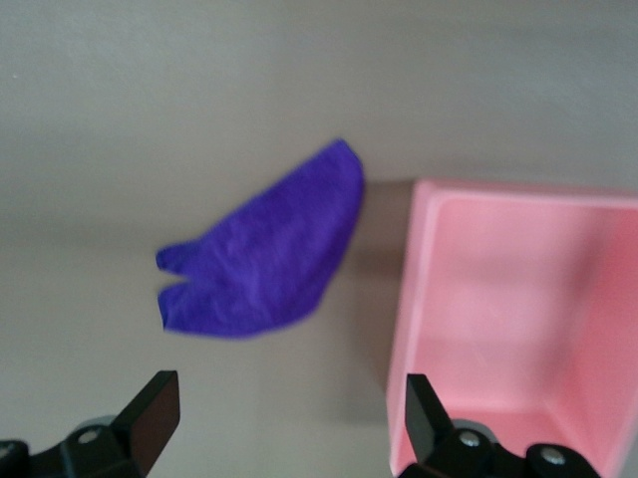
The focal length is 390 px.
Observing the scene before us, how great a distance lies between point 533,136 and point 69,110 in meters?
0.468

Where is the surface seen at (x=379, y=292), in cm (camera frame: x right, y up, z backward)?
(6.8, -6.1, -45.3)

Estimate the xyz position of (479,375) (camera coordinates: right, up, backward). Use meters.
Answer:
(0.203, -0.173, -0.490)

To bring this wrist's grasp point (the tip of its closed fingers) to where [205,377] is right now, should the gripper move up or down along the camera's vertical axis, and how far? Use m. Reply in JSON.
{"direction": "down", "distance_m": 0.120}

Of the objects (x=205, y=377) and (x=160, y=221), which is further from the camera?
(x=205, y=377)

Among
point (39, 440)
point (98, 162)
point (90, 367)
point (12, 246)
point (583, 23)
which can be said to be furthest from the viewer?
point (39, 440)

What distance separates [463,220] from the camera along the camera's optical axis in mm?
417

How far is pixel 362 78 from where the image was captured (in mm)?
371

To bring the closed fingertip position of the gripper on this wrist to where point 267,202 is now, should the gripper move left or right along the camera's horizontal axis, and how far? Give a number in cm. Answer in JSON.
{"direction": "left", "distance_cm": 4.7}

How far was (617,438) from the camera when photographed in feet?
1.333

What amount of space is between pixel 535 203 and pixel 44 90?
20.27 inches

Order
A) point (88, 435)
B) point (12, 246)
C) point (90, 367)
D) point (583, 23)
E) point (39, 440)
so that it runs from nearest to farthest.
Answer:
point (88, 435)
point (583, 23)
point (12, 246)
point (90, 367)
point (39, 440)

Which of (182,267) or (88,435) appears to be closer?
(88,435)

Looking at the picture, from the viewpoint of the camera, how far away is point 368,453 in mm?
545

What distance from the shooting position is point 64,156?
0.399 meters

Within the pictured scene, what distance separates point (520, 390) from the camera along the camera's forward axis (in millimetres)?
498

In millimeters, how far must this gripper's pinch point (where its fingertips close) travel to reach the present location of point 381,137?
289

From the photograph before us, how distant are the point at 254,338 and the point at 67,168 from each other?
28.1 centimetres

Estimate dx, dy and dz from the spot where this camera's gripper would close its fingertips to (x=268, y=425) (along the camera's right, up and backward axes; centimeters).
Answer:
(-6.2, -19.6, -36.5)

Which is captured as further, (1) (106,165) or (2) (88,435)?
(1) (106,165)

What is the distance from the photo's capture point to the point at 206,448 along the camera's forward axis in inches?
21.48

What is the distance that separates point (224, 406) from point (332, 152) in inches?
14.41

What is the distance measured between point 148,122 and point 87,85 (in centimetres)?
6.6

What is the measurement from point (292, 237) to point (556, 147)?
0.946ft

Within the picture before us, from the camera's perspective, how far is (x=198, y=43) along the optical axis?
1.184 ft

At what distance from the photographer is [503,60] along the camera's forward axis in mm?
363

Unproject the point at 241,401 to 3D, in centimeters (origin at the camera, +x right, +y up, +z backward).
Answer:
(-10.7, -21.6, -51.5)
